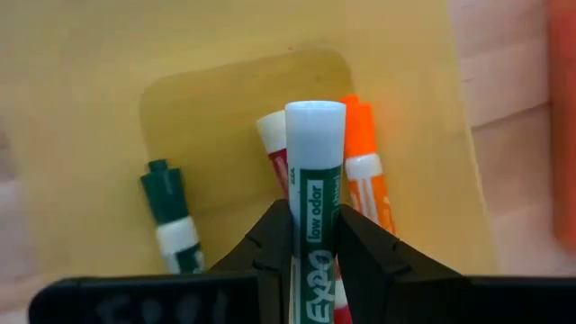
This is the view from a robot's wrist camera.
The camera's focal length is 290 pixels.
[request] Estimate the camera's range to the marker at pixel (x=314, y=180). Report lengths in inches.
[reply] 3.3
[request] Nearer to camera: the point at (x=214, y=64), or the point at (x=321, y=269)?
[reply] point at (x=321, y=269)
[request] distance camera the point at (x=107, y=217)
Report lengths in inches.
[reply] 5.6
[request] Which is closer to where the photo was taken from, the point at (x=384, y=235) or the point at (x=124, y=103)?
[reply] point at (x=384, y=235)
